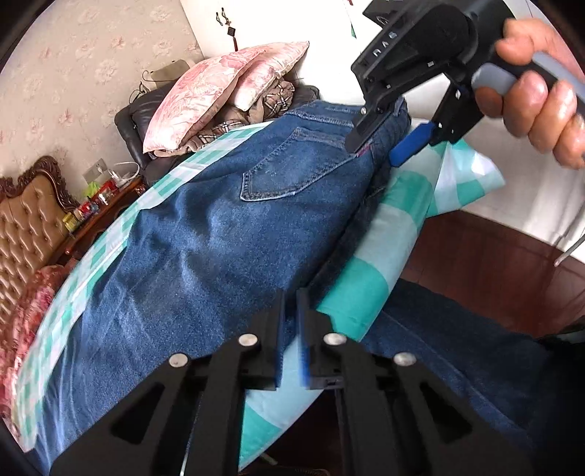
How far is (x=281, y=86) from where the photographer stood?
0.815 m

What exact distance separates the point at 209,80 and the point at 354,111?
26.22 inches

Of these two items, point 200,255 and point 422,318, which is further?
point 200,255

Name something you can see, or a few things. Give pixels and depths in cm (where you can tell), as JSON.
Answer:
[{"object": "cluttered nightstand", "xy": [102, 205], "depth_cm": 84.1}, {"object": "red-brown wood floor", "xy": [494, 264]}, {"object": "pink pillow", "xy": [219, 84], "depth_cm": 64.1}]

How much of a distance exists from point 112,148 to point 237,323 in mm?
1540

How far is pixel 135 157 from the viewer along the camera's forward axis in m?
0.957

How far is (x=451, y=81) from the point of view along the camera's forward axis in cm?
10.3

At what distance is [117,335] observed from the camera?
0.471ft

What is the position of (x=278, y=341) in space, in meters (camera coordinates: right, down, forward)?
(-0.005, 0.038, 0.081)

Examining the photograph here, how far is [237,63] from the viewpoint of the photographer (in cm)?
63.6

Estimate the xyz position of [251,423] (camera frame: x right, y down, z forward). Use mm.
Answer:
(-22, 100, 93)

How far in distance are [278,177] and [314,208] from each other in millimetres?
74

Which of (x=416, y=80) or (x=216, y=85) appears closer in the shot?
(x=416, y=80)

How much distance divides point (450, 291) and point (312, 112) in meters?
0.776

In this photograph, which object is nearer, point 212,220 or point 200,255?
point 200,255

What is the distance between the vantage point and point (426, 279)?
0.742 m

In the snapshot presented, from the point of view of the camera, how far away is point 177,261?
0.609 feet

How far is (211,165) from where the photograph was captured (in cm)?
29.1
